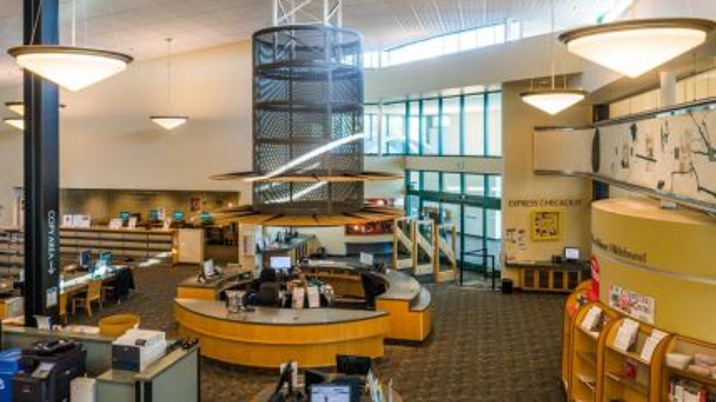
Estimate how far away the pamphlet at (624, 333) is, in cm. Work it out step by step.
Endpoints: (633, 319), (619, 350)
Real size ≈ 34.3 cm
Size in pixels = √((633 − 619)² + (350 − 319)²) = 34 px
Focal length ≈ 620 px
Depth = focal length × real size ÷ size in pixels = 620 × 34.3 ÷ 34 = 625.5 cm
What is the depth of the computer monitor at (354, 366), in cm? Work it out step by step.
Endpoints: (336, 363), (372, 365)
Real size ≈ 38.0 cm
Size in pixels = √((372 − 336)² + (365 − 363)²) = 36 px
Depth = focal length × real size ÷ size in pixels = 620 × 38.0 ÷ 36 = 654.4 cm
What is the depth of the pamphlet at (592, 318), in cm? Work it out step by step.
Endpoints: (598, 306), (586, 331)
Real size ≈ 31.5 cm
Size in pixels = √((598 − 586)² + (331 − 306)²) = 28 px
Depth = focal length × real size ÷ size in pixels = 620 × 31.5 ÷ 28 = 697.5 cm
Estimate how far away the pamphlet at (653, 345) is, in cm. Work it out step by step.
Endpoints: (661, 330), (641, 361)
Real size ≈ 35.1 cm
Size in pixels = √((661 − 641)² + (361 − 330)²) = 37 px
Depth = focal length × real size ÷ size in pixels = 620 × 35.1 ÷ 37 = 588.2 cm
